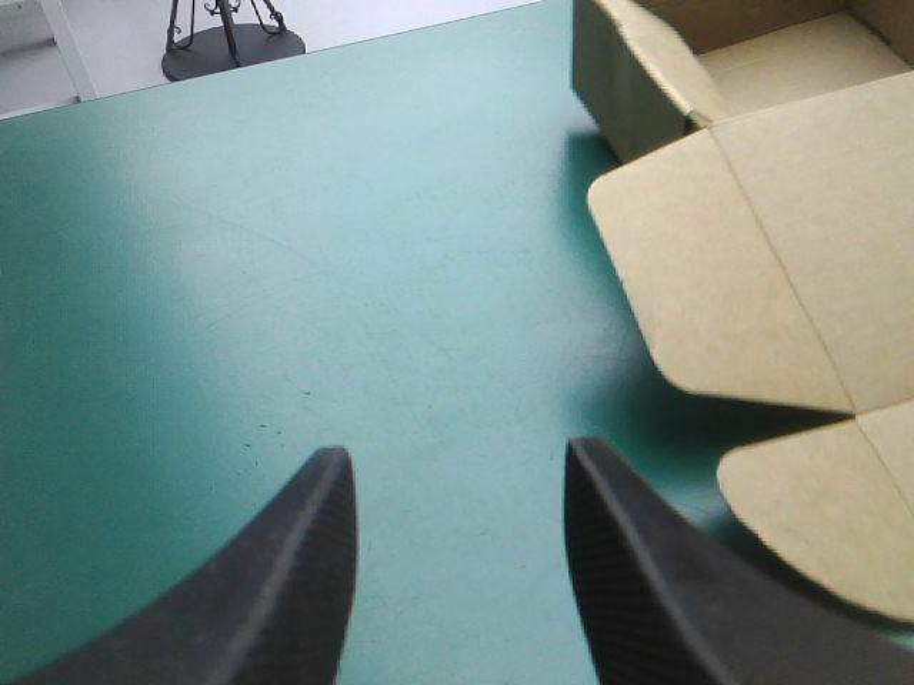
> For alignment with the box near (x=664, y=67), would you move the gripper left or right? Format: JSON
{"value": "right"}
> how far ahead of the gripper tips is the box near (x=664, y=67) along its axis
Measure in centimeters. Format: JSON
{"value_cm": 36.2}
